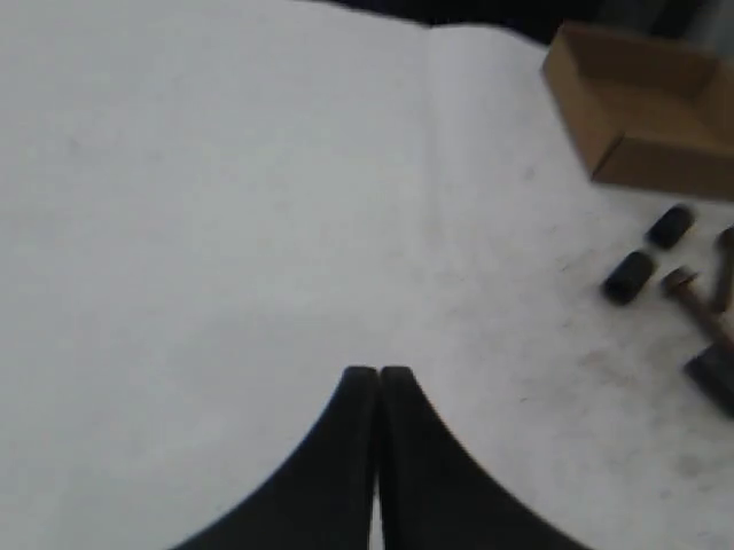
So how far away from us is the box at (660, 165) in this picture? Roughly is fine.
0.37m
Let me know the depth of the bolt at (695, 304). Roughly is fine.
0.30m
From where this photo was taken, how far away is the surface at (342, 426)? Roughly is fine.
0.09m
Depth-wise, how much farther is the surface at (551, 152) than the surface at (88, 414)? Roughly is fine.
0.17m
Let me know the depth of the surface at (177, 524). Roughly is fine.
0.18m
